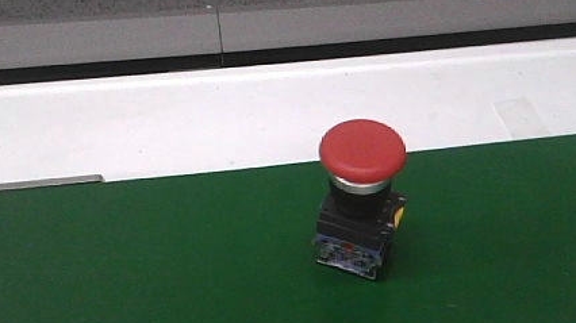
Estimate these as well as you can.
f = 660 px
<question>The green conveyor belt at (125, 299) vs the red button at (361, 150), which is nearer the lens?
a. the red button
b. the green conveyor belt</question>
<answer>a</answer>
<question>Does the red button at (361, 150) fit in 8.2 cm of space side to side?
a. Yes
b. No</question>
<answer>a</answer>
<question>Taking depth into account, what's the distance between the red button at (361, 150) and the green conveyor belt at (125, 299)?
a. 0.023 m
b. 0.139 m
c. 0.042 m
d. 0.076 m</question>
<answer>b</answer>
